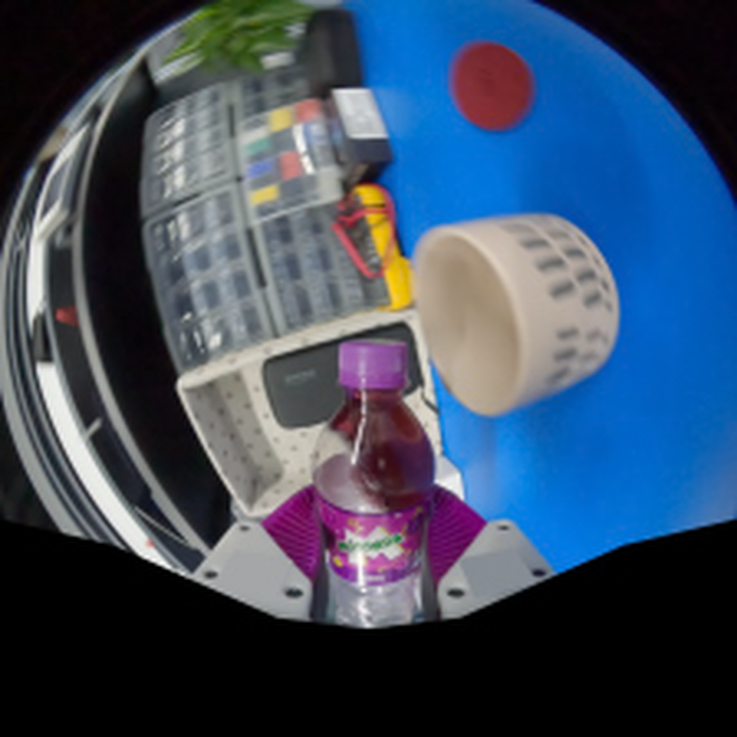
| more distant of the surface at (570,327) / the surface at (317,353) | the surface at (317,353) |
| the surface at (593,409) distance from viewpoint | 149 mm |
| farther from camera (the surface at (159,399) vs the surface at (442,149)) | the surface at (159,399) |
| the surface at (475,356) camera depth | 138 mm |
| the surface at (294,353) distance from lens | 358 mm |
